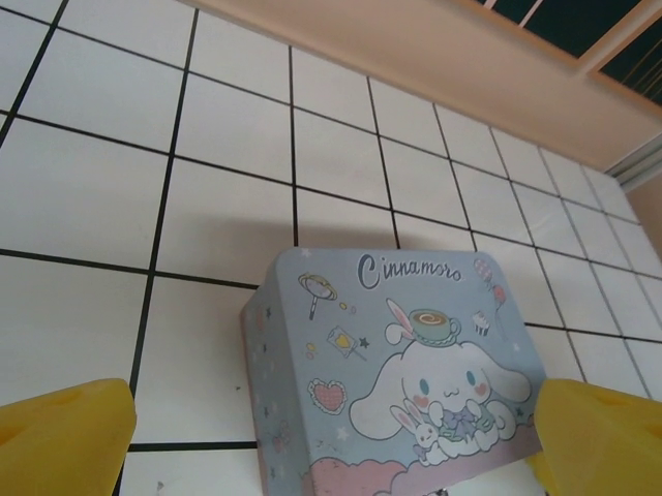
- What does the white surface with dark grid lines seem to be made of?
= Glazed ceramic tiles
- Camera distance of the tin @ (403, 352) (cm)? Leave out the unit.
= 22
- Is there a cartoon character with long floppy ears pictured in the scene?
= Yes, a white character with long floppy ears is pictured.
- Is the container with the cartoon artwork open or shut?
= Shut
